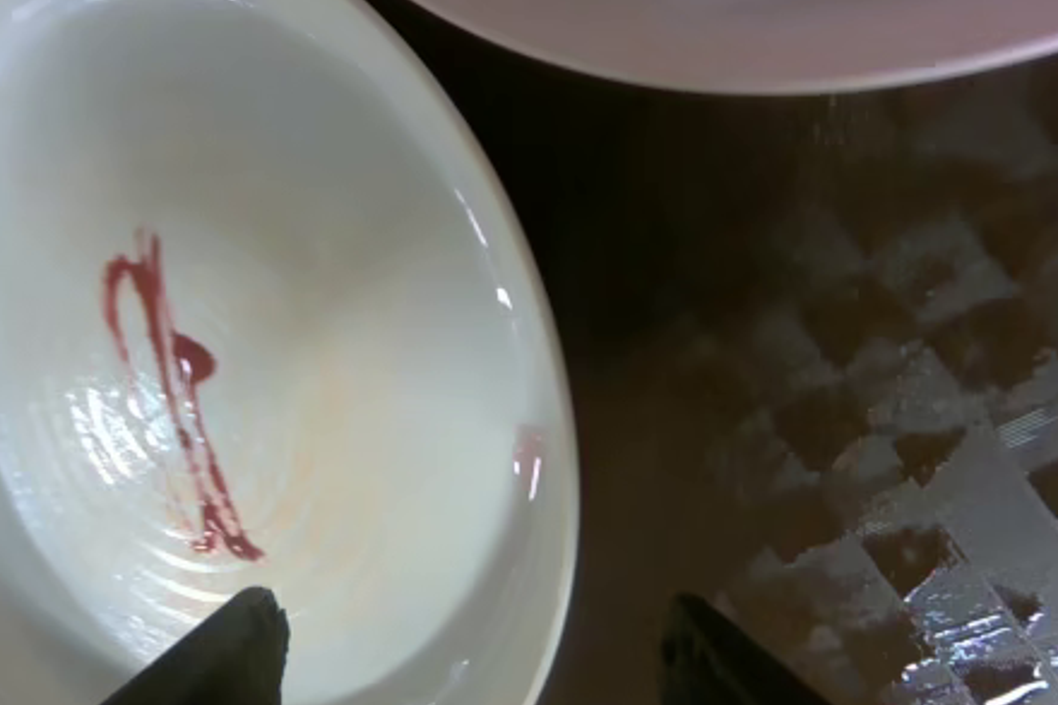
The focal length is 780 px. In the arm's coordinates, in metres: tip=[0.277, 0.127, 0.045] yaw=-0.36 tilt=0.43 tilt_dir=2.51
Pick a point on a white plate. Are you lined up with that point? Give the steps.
White plate: at (119, 85)
Spot straight below the gripper: (550, 506)
Gap right in the picture: about -0.091 m
Gap up in the picture: about 0.064 m
Picture right, in the arm's axes = (cos(yaw), sin(yaw)) = (cos(-0.36), sin(-0.36)) = (0.936, -0.352)
Picture up, in the arm's axes = (-sin(yaw), cos(yaw)) = (0.352, 0.936)
Move = gap right * picture right + gap up * picture up = -0.091 * (0.936, -0.352) + 0.064 * (0.352, 0.936) = (-0.063, 0.092) m
Target = tip + move = (0.277, 0.127) + (-0.063, 0.092) = (0.214, 0.219) m
Length of the move = sqrt((-0.063)^2 + 0.092^2) = 0.112 m
Lined up (within 0.02 m)? 0.112 >= 0.02, so no
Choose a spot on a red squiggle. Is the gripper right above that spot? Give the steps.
Red squiggle: at (188, 366)
Spot straight below the gripper: (550, 506)
Gap right in the picture: about -0.080 m
Gap up in the picture: about 0.009 m
Picture right, in the arm's axes = (cos(yaw), sin(yaw)) = (cos(-0.36), sin(-0.36)) = (0.936, -0.352)
Picture up, in the arm's axes = (-sin(yaw), cos(yaw)) = (0.352, 0.936)
Move = gap right * picture right + gap up * picture up = -0.080 * (0.936, -0.352) + 0.009 * (0.352, 0.936) = (-0.072, 0.037) m
Target = tip + move = (0.277, 0.127) + (-0.072, 0.037) = (0.205, 0.164) m
Length of the move = sqrt((-0.072)^2 + 0.037^2) = 0.081 m
Lined up (within 0.02 m)? 0.081 >= 0.02, so no
